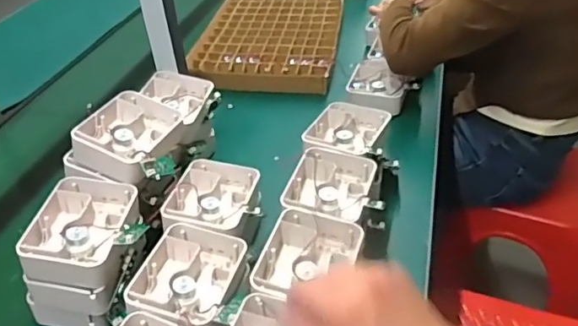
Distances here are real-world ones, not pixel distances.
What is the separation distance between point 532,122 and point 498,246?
61.2 centimetres

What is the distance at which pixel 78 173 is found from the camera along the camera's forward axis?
667mm

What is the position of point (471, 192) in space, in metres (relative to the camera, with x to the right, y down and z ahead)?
(0.358, 0.056, 1.115)

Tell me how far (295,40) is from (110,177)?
0.592 m

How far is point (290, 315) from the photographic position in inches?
17.58

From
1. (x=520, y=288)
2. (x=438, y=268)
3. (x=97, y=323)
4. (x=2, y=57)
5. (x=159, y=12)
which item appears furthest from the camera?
(x=2, y=57)

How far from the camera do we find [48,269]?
1.882 feet

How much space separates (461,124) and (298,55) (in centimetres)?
36.5

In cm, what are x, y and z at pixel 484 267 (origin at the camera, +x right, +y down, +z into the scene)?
(53.5, 28.3, 156.7)

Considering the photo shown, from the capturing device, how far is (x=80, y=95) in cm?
122.6

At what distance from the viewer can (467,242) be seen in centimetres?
115.5

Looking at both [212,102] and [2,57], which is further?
[2,57]

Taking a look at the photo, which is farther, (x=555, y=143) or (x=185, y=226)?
(x=555, y=143)

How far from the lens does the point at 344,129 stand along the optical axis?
31.22 inches

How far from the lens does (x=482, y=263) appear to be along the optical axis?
156.8 centimetres

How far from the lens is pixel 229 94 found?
3.353ft

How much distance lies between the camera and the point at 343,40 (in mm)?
1205

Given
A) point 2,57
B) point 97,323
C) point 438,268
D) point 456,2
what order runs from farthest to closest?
point 2,57 > point 438,268 > point 456,2 > point 97,323

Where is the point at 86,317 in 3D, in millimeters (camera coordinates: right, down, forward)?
(-230, 173, 612)

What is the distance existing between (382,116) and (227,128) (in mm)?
300

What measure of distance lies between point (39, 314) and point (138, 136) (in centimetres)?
24.3

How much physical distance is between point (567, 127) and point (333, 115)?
47.7 cm

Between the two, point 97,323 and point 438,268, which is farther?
point 438,268
